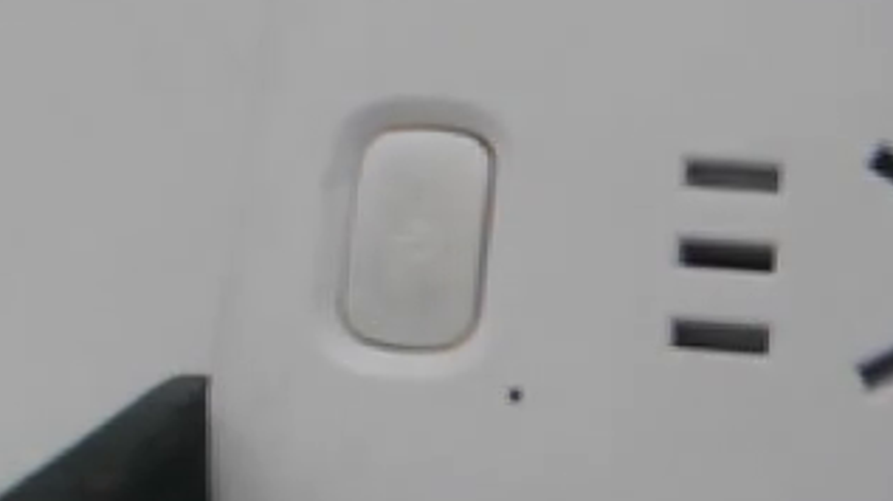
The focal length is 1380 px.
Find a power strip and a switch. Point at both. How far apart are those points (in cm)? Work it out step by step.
Power strip: pixel (666, 341), depth ≈ 10.5 cm
Switch: pixel (426, 178), depth ≈ 11.0 cm
Gap in the image plane ≈ 2.3 cm
Depth gap = 11.0 - 10.5 = 0.5 cm
Total distance = √(gap in the image plane² + depth gap²) = √(2.3² + 0.5²) = 2.4 cm
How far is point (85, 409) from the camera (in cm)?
14.1
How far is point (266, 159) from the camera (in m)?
0.113
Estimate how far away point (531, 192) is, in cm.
10.9
